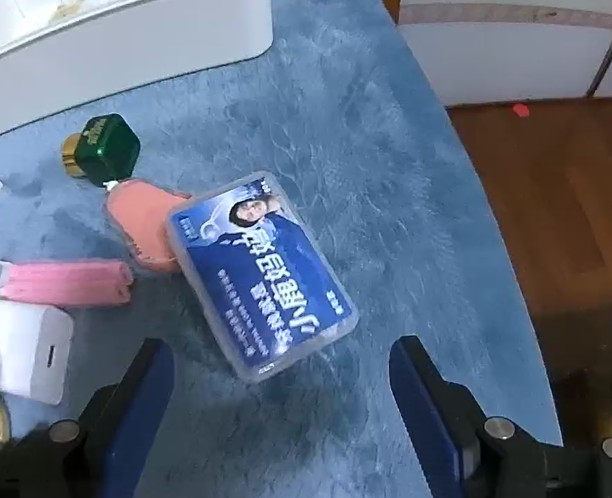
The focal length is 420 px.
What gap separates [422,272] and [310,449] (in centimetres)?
10.5

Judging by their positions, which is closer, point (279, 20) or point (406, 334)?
point (406, 334)

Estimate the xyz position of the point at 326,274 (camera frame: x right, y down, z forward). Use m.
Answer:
(0.009, 0.011, 0.186)

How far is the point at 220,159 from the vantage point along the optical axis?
0.256 meters

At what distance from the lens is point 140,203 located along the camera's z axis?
0.750 feet

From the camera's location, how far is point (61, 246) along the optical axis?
0.237m

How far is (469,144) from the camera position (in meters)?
1.059

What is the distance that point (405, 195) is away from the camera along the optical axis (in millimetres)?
236

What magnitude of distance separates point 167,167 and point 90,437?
21.2cm

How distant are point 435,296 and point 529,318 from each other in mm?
54

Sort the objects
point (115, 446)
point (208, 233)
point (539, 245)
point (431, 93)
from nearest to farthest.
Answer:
1. point (115, 446)
2. point (208, 233)
3. point (431, 93)
4. point (539, 245)

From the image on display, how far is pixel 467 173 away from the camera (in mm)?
239

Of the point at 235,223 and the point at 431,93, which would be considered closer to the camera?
the point at 235,223

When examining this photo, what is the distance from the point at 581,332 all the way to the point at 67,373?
996 millimetres

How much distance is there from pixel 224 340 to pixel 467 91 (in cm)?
110.6

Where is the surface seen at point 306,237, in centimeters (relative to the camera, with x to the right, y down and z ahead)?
(0.0, -0.5, 19.2)

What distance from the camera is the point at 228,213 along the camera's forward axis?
190mm

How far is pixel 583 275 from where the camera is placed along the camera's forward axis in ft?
2.880

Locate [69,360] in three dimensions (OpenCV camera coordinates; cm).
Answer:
(-13.1, 6.4, 20.5)

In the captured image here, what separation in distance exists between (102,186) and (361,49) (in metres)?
0.211

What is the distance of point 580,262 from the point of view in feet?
2.928

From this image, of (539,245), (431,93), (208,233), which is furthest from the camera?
(539,245)

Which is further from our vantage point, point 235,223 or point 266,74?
point 266,74
